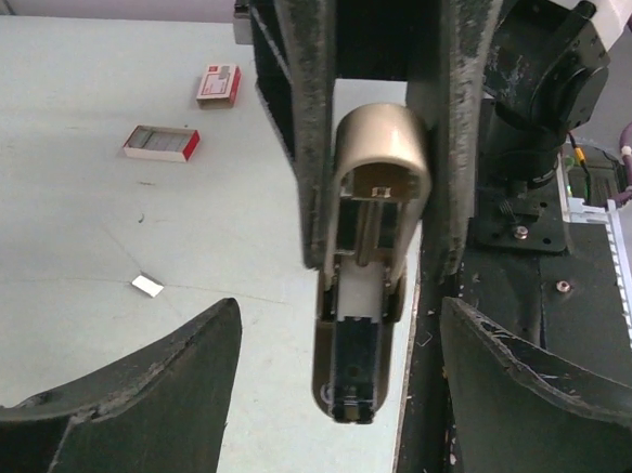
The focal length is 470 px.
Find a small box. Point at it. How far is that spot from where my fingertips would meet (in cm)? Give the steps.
Where the fingertips would meet: at (340, 308), depth: about 14.9 cm
Small box: at (219, 83), depth: about 52.6 cm
Ahead = object depth - fingertip depth = 52.6 - 14.9 = 37.7 cm
Right of the fingertips: about -14.0 cm
Down from the fingertips: about -21.0 cm
Total distance = sqrt(ahead^2 + right^2 + down^2) = sqrt(37.7^2 + (-14.0)^2 + (-21.0)^2) = 45.4 cm
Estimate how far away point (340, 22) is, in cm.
13.9
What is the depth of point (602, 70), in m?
0.31
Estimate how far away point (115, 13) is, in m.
0.69
